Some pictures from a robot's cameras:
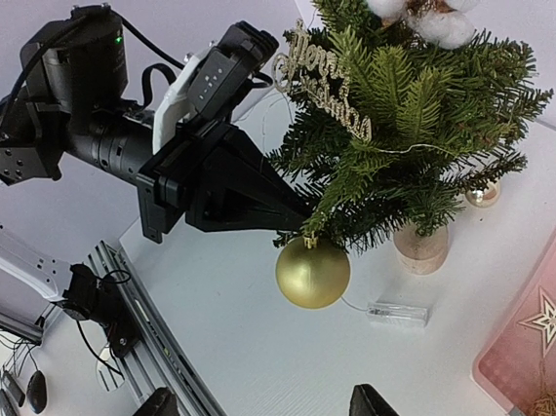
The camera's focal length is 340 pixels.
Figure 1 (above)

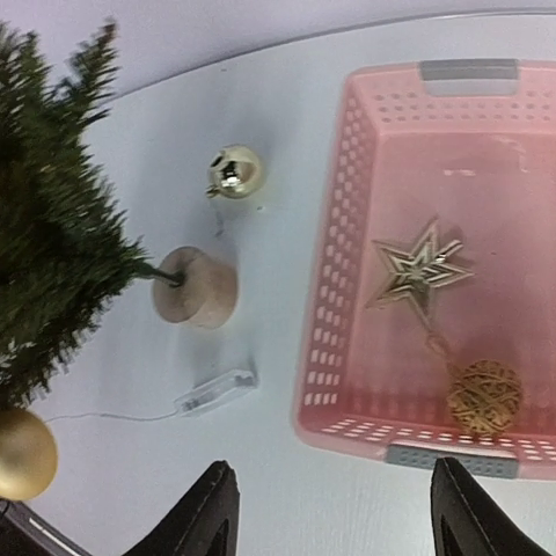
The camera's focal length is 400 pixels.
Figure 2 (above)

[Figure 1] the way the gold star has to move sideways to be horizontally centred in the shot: left.
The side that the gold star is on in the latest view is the right.
